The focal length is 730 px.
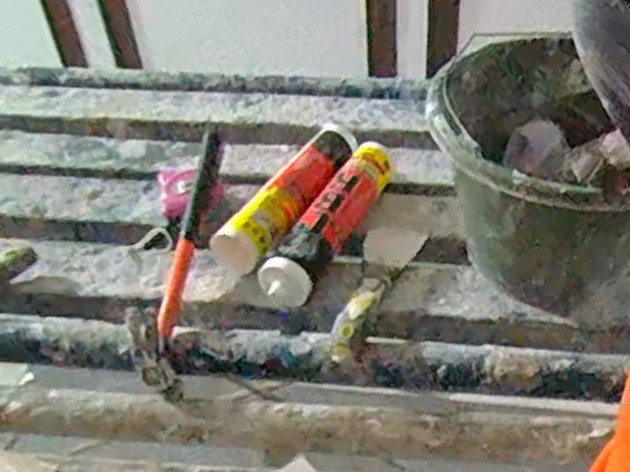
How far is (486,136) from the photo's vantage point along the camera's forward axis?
28.11 inches

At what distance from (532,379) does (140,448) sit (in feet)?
1.096

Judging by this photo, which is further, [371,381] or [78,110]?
[78,110]

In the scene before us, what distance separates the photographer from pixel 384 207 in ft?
2.518

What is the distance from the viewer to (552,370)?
0.604 m

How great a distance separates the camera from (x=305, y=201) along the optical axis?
776 millimetres

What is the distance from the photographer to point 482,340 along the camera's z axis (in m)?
0.649

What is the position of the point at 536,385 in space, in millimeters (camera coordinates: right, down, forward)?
(189, 127, 600)

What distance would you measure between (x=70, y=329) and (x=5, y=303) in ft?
0.245

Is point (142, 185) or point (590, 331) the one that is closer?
point (590, 331)

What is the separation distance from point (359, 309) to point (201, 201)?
0.751ft

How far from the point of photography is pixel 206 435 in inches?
24.11

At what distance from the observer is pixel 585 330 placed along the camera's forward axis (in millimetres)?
650

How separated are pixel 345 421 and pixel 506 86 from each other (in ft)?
1.177

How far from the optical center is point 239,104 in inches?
38.79

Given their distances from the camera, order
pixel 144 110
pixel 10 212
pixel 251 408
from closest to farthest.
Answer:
pixel 251 408 → pixel 10 212 → pixel 144 110

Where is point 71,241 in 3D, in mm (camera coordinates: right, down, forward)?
(-258, 7, 810)

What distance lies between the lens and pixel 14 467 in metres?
0.592

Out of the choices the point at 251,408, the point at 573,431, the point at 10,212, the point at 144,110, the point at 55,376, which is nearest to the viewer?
the point at 573,431

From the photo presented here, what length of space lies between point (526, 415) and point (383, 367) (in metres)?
0.130

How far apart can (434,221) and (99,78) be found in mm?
548

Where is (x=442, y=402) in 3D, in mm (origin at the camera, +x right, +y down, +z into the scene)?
(108, 141, 604)

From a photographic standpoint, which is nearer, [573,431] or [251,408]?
[573,431]
